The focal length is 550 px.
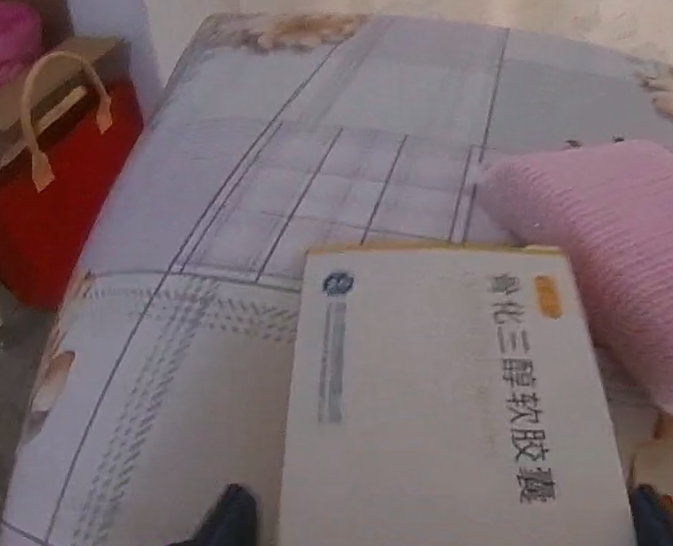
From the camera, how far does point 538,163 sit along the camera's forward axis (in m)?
0.167

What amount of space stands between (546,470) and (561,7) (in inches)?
32.93

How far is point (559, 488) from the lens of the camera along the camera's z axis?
0.308 feet

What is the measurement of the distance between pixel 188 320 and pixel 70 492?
65mm

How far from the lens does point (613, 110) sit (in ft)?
0.825

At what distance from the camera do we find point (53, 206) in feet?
2.552

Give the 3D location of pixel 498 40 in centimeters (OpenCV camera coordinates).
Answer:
(9.5, -15.0, 31.5)

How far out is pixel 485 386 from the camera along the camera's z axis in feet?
0.365

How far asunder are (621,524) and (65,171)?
869mm

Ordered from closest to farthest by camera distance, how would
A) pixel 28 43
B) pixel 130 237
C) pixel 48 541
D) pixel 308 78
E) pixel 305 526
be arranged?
pixel 305 526 < pixel 48 541 < pixel 130 237 < pixel 308 78 < pixel 28 43

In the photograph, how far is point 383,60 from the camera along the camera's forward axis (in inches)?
11.64

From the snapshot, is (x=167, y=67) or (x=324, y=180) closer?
(x=324, y=180)

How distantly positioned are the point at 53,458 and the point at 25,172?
28.13 inches

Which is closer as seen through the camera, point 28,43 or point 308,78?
point 308,78

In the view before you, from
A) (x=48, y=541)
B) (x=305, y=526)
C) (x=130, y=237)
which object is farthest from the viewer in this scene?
(x=130, y=237)

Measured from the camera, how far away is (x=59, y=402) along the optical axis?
15.9 centimetres

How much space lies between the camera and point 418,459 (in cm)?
10.1

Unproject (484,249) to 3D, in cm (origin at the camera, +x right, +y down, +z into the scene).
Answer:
(3.8, -0.7, 13.9)

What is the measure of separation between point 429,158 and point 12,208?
717mm

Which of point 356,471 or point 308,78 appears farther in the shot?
point 308,78

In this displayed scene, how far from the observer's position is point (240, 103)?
27.2 cm

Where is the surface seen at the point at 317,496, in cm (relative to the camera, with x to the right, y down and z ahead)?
(-0.4, 4.2, 9.8)

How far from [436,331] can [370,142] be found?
134 millimetres
